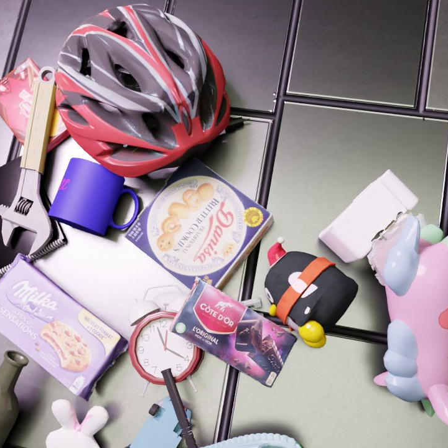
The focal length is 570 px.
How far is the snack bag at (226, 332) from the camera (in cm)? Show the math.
Edges: (183, 303), (284, 363)
True span: about 14.5 cm
Apparent span = sqrt((284 - 183)^2 + (363 - 303)^2) = 117 px
Depth = focal length * true span / apparent span = 570 * 14.5 / 117 = 70.6 cm
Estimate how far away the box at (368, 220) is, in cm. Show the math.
Edges: (343, 262), (412, 192)
True span: about 12.0 cm
Apparent span = sqrt((412 - 343)^2 + (262 - 192)^2) = 98 px
Depth = focal length * true span / apparent span = 570 * 12.0 / 98 = 69.8 cm
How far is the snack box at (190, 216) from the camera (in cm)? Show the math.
Edges: (156, 193), (243, 261)
True span: about 14.7 cm
Apparent span = sqrt((243 - 156)^2 + (261 - 193)^2) = 110 px
Depth = focal length * true span / apparent span = 570 * 14.7 / 110 = 76.2 cm
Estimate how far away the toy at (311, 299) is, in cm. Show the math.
Edges: (267, 251), (349, 305)
True span: about 12.1 cm
Apparent span = sqrt((349 - 267)^2 + (305 - 251)^2) = 98 px
Depth = focal length * true span / apparent span = 570 * 12.1 / 98 = 70.4 cm
